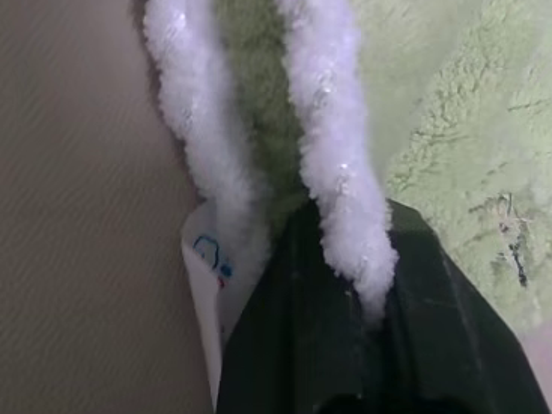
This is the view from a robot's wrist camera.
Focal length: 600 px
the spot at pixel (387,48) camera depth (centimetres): 8.7
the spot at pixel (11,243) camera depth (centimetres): 6.9
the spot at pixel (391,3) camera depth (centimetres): 8.6
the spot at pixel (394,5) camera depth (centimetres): 8.6
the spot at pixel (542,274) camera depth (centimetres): 12.2
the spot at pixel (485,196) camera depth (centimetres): 11.3
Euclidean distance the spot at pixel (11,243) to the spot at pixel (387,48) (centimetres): 5.8
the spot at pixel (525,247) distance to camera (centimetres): 12.0
